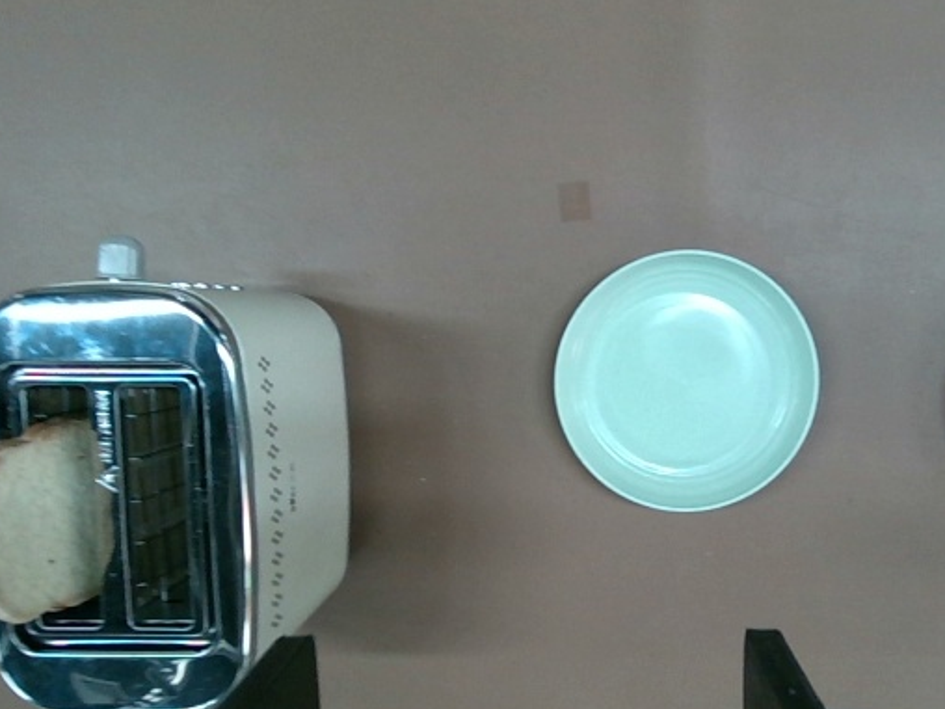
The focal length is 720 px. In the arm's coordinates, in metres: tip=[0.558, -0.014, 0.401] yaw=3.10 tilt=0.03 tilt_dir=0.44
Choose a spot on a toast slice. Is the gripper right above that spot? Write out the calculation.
Toast slice: pixel (47, 540)
Where the gripper would land: (583, 403)
Offset right in the picture ≈ -0.287 m
Offset up in the picture ≈ -0.045 m
Picture right, in the arm's axes = (cos(yaw), sin(yaw)) = (cos(3.10), sin(3.10)) = (-0.999, 0.042)
Picture up, in the arm's axes = (-sin(yaw), cos(yaw)) = (-0.042, -0.999)
Move = offset right × picture right + offset up × picture up = -0.287 × (-0.999, 0.042) + (-0.045) × (-0.042, -0.999) = (0.289, 0.033) m
Target = tip + move = (0.558, -0.014) + (0.289, 0.033) = (0.847, 0.019) m
Distance to move = √(0.289² + 0.033²) = 0.291 m
Lined up (within 0.02 m)? 0.291 ≥ 0.02, so no
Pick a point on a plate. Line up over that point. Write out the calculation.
Plate: pixel (689, 360)
Where the gripper would land: (583, 403)
Offset right in the picture ≈ 0.083 m
Offset up in the picture ≈ 0.031 m
Picture right, in the arm's axes = (cos(yaw), sin(yaw)) = (cos(3.10), sin(3.10)) = (-0.999, 0.042)
Picture up, in the arm's axes = (-sin(yaw), cos(yaw)) = (-0.042, -0.999)
Move = offset right × picture right + offset up × picture up = 0.083 × (-0.999, 0.042) + 0.031 × (-0.042, -0.999) = (-0.084, -0.027) m
Target = tip + move = (0.558, -0.014) + (-0.084, -0.027) = (0.474, -0.041) m
Distance to move = √((-0.084)² + (-0.027)²) = 0.088 m
Lined up to begin with (within 0.02 m)? 0.088 ≥ 0.02, so no
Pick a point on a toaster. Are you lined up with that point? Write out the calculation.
Toaster: pixel (205, 386)
Where the gripper would land: (583, 403)
Offset right in the picture ≈ -0.201 m
Offset up in the picture ≈ 0.037 m
Picture right, in the arm's axes = (cos(yaw), sin(yaw)) = (cos(3.10), sin(3.10)) = (-0.999, 0.042)
Picture up, in the arm's axes = (-sin(yaw), cos(yaw)) = (-0.042, -0.999)
Move = offset right × picture right + offset up × picture up = -0.201 × (-0.999, 0.042) + 0.037 × (-0.042, -0.999) = (0.199, -0.045) m
Target = tip + move = (0.558, -0.014) + (0.199, -0.045) = (0.757, -0.059) m
Distance to move = √(0.199² + (-0.045)²) = 0.204 m
Lined up (within 0.02 m)? 0.204 ≥ 0.02, so no
